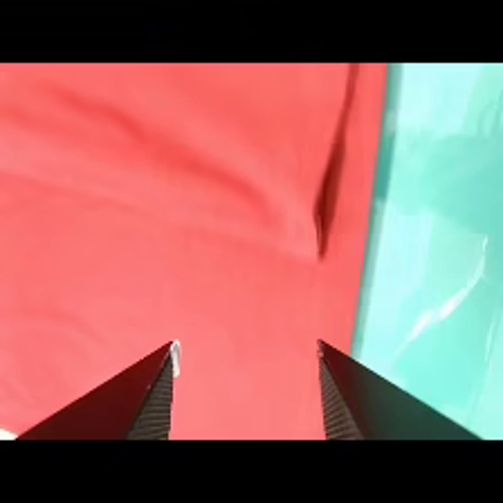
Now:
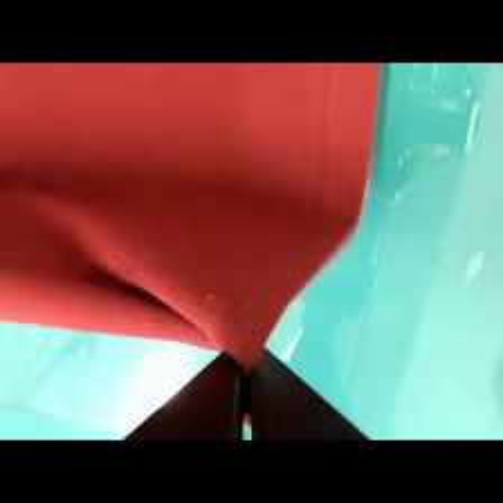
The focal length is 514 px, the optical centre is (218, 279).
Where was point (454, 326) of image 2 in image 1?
out of view
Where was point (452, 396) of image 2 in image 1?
out of view
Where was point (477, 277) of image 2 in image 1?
out of view
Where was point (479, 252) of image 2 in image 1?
out of view
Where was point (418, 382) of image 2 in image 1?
out of view
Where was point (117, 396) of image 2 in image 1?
out of view
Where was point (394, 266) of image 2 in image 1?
out of view
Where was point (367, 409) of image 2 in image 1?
out of view
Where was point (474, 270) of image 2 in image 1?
out of view
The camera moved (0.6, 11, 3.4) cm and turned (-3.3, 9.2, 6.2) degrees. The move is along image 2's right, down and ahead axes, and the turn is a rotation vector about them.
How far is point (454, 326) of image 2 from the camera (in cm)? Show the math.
Match in image 1: out of view, so can't triangulate
Depth ≈ 30.3 cm
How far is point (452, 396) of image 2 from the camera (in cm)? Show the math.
Match in image 1: out of view, so can't triangulate
Depth ≈ 32.8 cm
